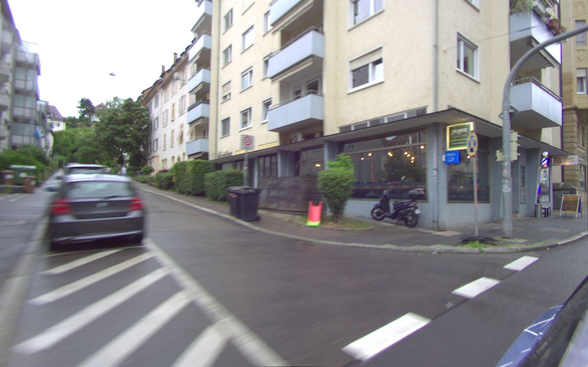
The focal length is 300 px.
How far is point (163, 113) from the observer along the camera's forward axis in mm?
39647

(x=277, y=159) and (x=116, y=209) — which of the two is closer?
(x=116, y=209)

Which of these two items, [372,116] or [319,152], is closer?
[372,116]

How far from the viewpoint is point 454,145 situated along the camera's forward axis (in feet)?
31.6

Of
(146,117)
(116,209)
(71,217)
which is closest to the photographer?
(71,217)

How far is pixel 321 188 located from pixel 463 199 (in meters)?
5.80

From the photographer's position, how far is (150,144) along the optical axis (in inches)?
1780

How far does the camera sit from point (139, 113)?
47.3 metres

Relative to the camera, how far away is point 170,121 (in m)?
36.8

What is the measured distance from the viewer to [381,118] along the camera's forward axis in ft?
40.2

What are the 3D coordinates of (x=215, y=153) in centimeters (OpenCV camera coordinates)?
(-606, -209, 2482)

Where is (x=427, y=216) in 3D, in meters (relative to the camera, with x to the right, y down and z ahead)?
(4.56, 1.15, 10.13)

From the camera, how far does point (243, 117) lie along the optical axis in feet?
71.6

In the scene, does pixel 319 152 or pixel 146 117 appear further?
pixel 146 117

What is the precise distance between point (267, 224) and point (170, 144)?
30.3 meters

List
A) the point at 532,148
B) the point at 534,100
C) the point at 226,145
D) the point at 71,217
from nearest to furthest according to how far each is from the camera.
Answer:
1. the point at 71,217
2. the point at 534,100
3. the point at 532,148
4. the point at 226,145

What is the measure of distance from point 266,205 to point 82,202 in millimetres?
7652

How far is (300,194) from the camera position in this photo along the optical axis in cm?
1083

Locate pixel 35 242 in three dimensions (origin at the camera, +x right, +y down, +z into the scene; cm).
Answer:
(-510, 120, 610)

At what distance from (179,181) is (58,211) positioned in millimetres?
15613

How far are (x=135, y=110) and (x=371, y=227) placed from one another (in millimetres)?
44315

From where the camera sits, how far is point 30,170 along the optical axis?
66.7 ft

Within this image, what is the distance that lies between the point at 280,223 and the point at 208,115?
17.2m
